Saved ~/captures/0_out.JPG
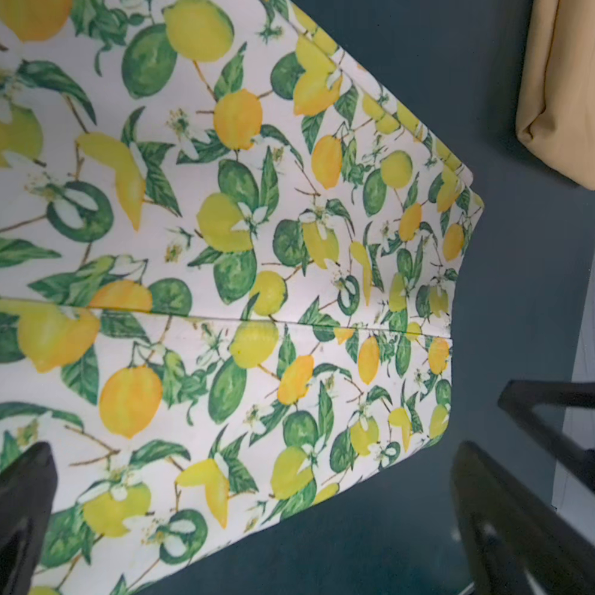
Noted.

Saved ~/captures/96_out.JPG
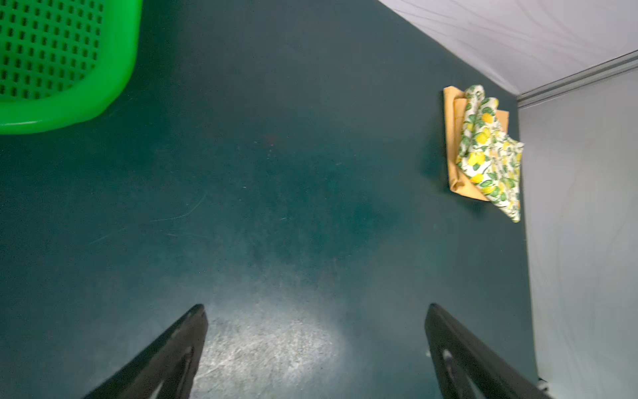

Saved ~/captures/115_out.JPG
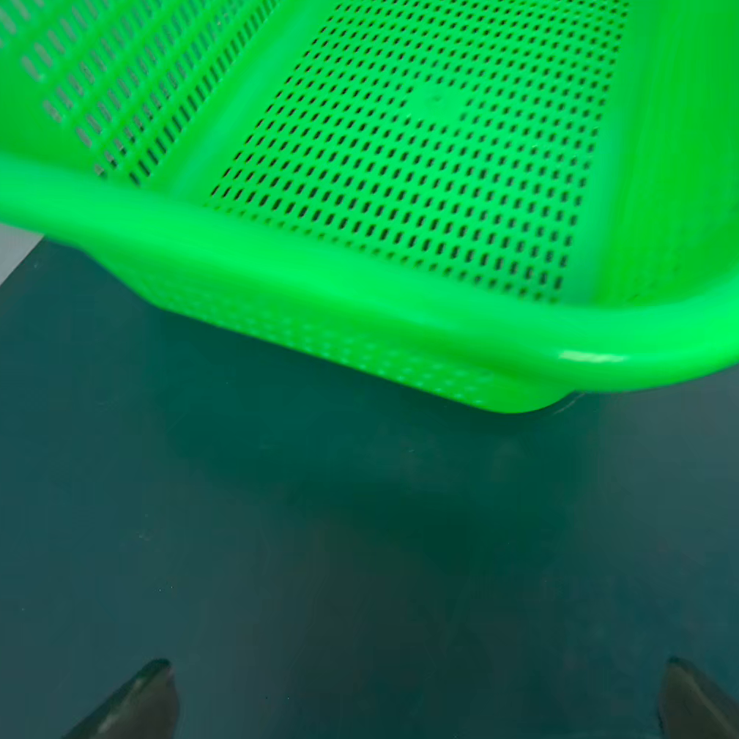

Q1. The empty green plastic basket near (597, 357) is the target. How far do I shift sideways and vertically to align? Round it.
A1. 3 cm right / 6 cm up

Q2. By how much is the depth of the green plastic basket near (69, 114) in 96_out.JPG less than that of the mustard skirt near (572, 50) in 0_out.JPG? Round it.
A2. 18 cm

